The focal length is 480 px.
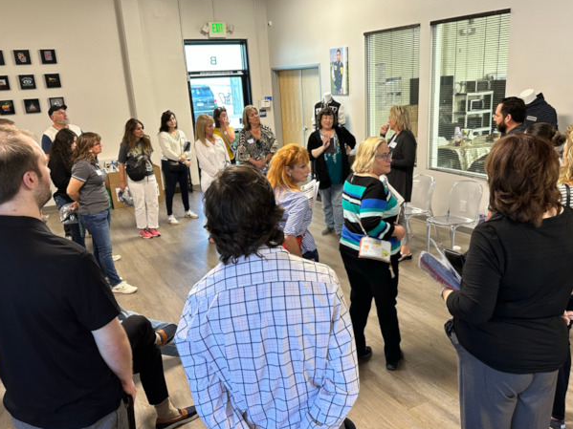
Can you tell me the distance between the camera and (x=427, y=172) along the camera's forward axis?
6.68m

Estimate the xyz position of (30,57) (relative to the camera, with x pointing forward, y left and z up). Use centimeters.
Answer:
(856, 430, 263)

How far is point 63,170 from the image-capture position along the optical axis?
467 centimetres

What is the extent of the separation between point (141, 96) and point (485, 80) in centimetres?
619

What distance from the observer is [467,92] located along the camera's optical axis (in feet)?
19.6

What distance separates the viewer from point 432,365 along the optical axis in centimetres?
332

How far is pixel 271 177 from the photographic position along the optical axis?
10.7 ft

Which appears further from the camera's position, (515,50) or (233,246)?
(515,50)

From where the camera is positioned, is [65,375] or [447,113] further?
[447,113]

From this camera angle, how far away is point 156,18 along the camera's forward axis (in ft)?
30.6

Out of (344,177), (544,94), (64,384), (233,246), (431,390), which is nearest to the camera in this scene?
(233,246)

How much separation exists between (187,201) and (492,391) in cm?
662

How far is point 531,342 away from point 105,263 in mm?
4152

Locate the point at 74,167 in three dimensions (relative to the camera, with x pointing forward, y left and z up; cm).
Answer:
(435, 184, 40)

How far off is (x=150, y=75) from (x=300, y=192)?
7.18m

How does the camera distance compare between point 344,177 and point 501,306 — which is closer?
point 501,306

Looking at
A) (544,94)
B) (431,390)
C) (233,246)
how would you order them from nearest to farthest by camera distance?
(233,246) < (431,390) < (544,94)

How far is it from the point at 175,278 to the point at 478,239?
13.7 ft

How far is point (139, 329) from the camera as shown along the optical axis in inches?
103

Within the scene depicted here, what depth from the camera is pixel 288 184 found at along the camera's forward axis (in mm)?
3226

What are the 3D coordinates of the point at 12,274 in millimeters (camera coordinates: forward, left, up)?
(1478, 809, -181)

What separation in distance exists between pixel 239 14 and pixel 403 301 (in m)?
7.78

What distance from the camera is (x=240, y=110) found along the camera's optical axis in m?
10.5
